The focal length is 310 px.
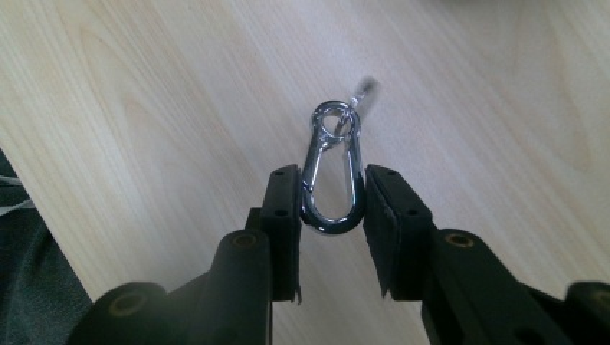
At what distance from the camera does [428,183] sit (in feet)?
0.482

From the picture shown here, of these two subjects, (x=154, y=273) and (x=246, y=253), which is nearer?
(x=246, y=253)

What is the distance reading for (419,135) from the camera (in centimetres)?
14.7

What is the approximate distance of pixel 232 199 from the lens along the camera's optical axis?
0.154 meters

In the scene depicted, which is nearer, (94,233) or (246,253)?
(246,253)

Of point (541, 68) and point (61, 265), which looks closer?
point (541, 68)

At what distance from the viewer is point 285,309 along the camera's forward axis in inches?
6.02

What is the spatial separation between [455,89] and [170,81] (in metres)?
0.137

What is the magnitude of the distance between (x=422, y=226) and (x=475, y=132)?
93mm

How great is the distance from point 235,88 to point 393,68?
0.250 ft

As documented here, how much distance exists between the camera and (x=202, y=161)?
154 mm

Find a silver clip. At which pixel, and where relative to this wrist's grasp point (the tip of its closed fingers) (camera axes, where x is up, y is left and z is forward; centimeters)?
(331, 178), offset (0.3, -0.4, 3.6)

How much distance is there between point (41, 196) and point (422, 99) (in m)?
0.197

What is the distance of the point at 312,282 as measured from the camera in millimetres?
152

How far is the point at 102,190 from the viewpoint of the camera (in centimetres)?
15.8

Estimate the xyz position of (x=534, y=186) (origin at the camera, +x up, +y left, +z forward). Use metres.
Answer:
(-0.007, -0.106, 0.144)

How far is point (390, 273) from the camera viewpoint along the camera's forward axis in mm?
79

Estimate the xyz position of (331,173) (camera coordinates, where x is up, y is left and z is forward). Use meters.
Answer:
(-0.001, -0.013, 0.148)
